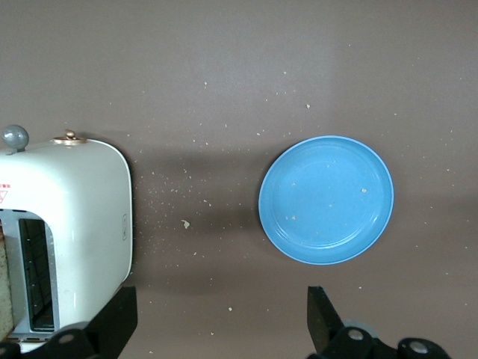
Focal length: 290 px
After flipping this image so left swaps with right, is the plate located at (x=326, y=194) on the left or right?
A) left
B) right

A

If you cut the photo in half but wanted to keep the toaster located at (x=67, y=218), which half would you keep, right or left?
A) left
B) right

A

